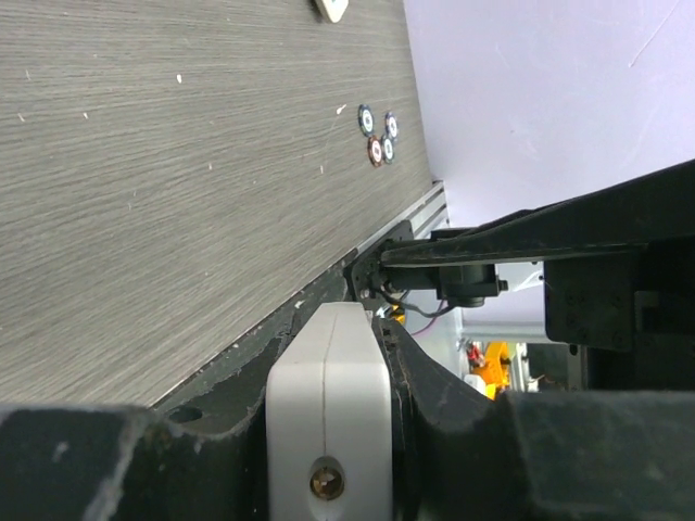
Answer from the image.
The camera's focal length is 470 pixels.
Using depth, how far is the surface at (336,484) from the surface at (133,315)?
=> ~0.246 m
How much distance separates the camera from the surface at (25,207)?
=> I'd estimate 0.231 m.
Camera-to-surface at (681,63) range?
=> I'd estimate 0.640 m.
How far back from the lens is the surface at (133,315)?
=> It's 0.281 m away.
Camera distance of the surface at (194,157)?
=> Looks like 0.331 m.
